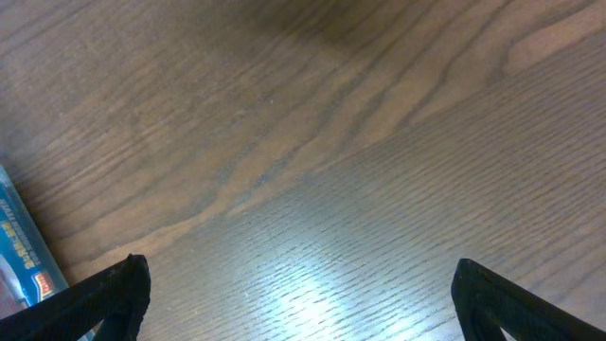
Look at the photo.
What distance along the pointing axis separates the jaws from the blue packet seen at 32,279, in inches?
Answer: 4.2 in.
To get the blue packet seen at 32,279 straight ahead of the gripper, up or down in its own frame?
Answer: Down.
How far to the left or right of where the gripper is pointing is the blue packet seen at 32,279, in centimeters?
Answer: Left by 20.9 cm.
